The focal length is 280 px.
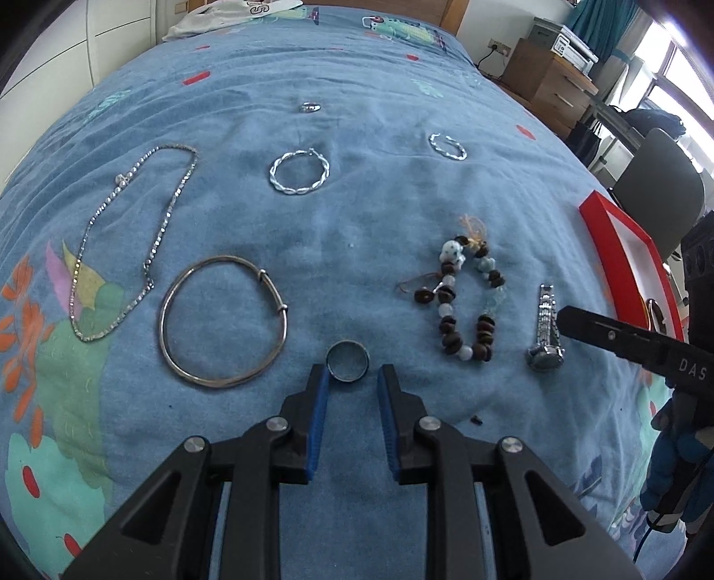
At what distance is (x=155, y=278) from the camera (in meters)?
0.120

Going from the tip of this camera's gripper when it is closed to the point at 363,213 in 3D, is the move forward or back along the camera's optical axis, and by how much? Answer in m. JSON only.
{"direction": "forward", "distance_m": 0.030}

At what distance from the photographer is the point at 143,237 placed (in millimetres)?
126

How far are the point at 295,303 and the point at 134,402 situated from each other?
97 mm

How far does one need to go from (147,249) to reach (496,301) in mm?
209

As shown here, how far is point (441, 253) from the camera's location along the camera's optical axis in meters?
0.156

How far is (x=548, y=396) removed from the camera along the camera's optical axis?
0.424ft

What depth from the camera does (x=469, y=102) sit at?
35.0 cm

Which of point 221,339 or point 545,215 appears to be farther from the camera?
point 545,215

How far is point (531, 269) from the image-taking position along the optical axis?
16.6 cm

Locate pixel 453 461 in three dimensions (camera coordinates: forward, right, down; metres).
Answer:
(0.060, 0.027, 0.043)

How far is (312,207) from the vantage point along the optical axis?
0.512 ft

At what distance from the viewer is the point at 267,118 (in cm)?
19.1

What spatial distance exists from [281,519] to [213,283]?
4.67 inches

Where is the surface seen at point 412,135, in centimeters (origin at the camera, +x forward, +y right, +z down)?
(21.4, 5.4, -15.0)

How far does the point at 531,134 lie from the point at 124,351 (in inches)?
24.37

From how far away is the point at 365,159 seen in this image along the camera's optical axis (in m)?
0.182

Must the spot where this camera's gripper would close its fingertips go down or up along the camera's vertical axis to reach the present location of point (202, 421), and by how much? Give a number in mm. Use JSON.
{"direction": "down", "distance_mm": 19}

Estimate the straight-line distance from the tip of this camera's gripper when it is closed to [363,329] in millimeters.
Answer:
21

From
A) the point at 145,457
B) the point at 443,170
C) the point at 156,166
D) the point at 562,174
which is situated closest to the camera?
the point at 145,457

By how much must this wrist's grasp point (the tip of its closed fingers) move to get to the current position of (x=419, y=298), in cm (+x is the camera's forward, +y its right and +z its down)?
(1.0, 3.5, -3.6)

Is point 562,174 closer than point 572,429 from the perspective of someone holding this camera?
No

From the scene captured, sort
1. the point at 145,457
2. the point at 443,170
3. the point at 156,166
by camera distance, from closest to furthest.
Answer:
the point at 145,457 → the point at 156,166 → the point at 443,170

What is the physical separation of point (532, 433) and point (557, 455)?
0.031 metres

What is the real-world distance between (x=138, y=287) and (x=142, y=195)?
7.3 centimetres

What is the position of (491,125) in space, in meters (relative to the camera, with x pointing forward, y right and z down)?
(0.306, 0.203, -0.258)
